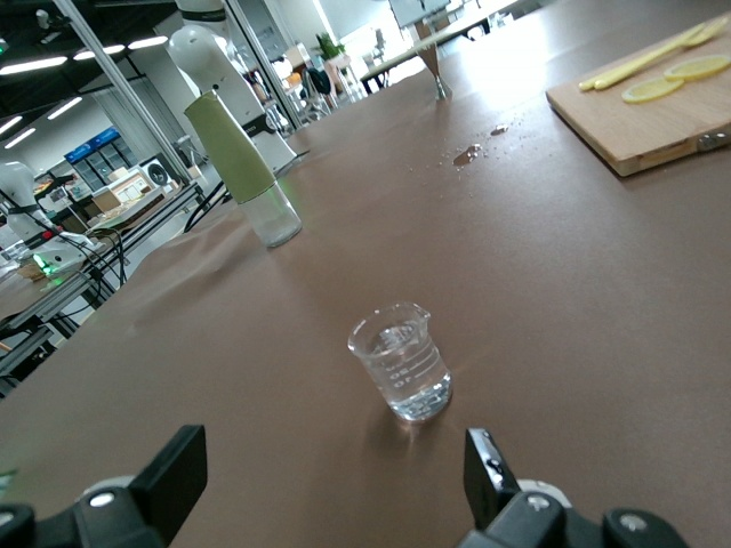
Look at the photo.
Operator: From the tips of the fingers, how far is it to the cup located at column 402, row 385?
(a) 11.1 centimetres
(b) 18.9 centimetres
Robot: a
